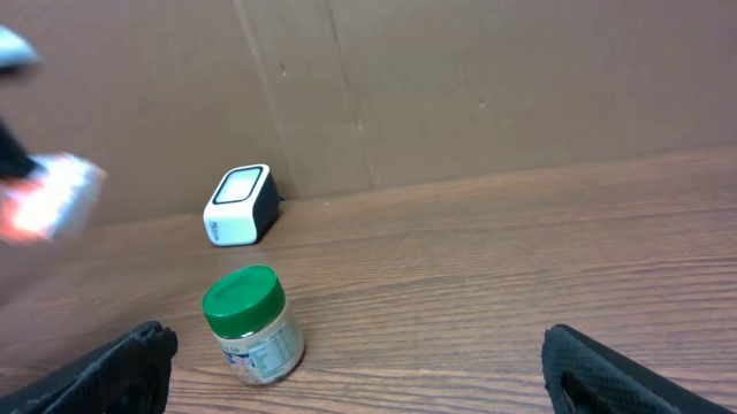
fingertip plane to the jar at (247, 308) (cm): 16
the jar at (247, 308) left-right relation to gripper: left
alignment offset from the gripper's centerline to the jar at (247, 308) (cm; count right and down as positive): (-9, 12)
